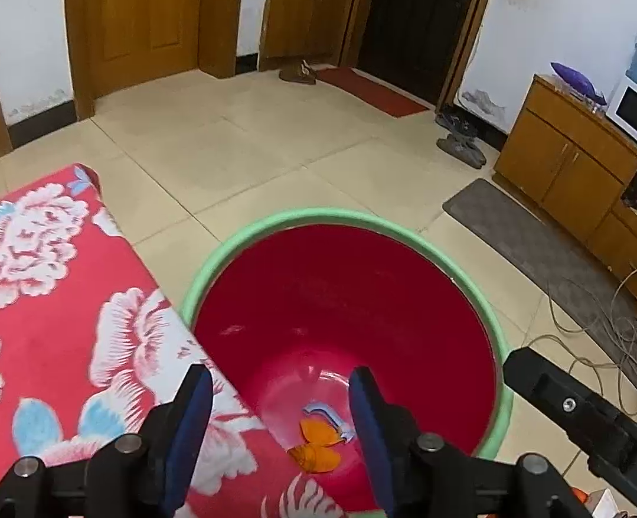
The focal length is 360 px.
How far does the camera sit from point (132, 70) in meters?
1.650

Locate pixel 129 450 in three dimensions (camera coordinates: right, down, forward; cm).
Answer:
(-4.2, 4.3, 6.6)

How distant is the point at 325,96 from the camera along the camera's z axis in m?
1.947

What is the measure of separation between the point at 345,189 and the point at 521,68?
1.419 meters

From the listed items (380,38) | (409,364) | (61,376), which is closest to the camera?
(61,376)

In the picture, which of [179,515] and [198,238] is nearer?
[179,515]

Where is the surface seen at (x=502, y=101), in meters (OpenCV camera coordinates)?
(1.117, -0.948, 1.830)

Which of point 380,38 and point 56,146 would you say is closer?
point 56,146

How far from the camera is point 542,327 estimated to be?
3.402ft

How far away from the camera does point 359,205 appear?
1.259 metres

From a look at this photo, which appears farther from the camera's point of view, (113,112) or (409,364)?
(113,112)

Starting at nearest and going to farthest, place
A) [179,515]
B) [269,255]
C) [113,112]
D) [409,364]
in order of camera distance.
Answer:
[179,515] → [269,255] → [409,364] → [113,112]

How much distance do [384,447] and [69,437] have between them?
6.45 inches

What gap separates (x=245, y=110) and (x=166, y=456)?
177.7 centimetres

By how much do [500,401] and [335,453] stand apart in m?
0.254

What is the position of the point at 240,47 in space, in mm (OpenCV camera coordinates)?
(-437, -1282, 1887)

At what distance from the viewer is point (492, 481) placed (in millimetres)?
66

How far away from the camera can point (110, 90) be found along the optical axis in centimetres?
160.5

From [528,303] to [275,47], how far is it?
2031 millimetres

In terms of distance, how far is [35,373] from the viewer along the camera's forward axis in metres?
0.156

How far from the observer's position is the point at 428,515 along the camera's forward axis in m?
0.054

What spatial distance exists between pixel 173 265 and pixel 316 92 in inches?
58.53

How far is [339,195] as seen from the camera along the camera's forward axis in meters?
1.275
